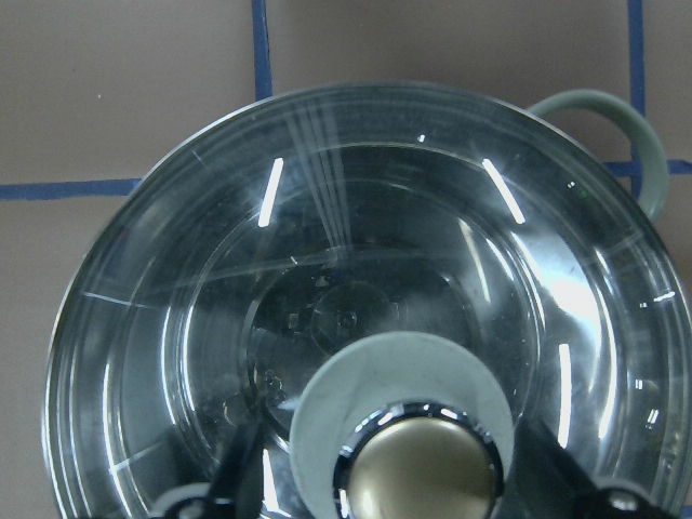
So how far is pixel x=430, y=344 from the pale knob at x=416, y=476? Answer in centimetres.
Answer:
My estimate is 4.0 cm.
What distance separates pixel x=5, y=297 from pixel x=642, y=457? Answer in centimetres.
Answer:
Estimated: 34.4 cm.
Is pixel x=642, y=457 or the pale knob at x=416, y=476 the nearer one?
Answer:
It's the pale knob at x=416, y=476.
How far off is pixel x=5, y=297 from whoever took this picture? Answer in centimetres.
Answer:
About 30.1 cm from the camera.
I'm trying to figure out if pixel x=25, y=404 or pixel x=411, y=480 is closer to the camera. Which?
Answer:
Pixel x=411, y=480 is nearer the lens.
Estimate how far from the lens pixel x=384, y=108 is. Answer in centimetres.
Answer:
18.4 cm, roughly.
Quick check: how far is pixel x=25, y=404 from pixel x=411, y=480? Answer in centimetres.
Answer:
Approximately 28.1 cm.
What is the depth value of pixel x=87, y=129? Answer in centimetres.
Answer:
I'd estimate 29.9 cm.
